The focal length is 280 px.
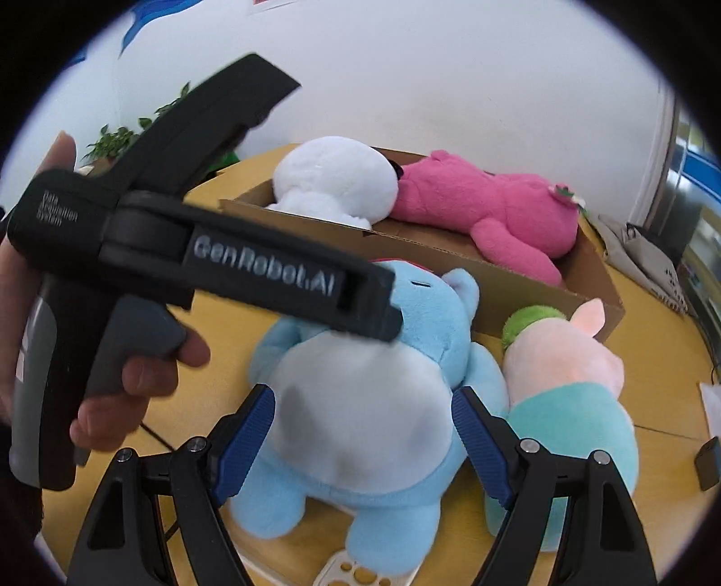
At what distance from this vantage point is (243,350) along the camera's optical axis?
9.39 inches

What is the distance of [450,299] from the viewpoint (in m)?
0.172

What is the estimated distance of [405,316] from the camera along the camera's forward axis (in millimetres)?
152

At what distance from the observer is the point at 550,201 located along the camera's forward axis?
0.287 metres

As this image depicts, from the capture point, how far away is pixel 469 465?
0.172 m

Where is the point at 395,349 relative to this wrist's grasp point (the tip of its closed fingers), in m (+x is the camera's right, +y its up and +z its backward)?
(0.016, 0.018, -0.010)

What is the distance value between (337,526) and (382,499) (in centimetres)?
6.6

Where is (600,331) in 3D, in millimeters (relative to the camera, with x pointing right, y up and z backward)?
(241, -20, -204)

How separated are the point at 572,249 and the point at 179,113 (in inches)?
17.97

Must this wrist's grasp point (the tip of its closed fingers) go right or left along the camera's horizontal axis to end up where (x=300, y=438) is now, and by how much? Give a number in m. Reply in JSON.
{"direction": "left", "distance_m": 0.031}

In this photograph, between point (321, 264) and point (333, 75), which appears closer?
point (321, 264)

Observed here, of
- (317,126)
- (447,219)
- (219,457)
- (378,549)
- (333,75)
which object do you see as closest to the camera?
(219,457)

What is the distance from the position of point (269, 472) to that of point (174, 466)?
7.5 cm

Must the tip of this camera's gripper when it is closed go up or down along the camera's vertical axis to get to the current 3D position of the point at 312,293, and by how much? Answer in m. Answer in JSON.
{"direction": "up", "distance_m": 0.042}

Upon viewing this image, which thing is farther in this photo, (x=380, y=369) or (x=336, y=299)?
(x=380, y=369)

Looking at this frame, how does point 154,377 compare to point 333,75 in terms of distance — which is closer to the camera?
point 154,377

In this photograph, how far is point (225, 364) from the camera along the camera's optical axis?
22.6cm

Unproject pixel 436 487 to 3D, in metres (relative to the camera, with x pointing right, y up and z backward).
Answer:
(0.036, -0.085, -0.112)

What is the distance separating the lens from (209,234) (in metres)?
0.060

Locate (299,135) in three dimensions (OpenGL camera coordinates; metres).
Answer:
(-0.247, 0.692, -0.907)

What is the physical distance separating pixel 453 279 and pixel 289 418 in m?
0.159

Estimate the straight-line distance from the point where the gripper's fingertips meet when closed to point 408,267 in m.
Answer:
0.089

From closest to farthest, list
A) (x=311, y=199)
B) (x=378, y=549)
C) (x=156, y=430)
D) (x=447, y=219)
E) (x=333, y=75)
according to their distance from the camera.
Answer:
(x=378, y=549)
(x=156, y=430)
(x=311, y=199)
(x=447, y=219)
(x=333, y=75)

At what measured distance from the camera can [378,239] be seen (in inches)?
8.97

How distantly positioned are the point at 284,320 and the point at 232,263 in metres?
0.144

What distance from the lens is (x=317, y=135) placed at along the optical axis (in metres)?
0.884

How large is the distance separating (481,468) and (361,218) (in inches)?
11.66
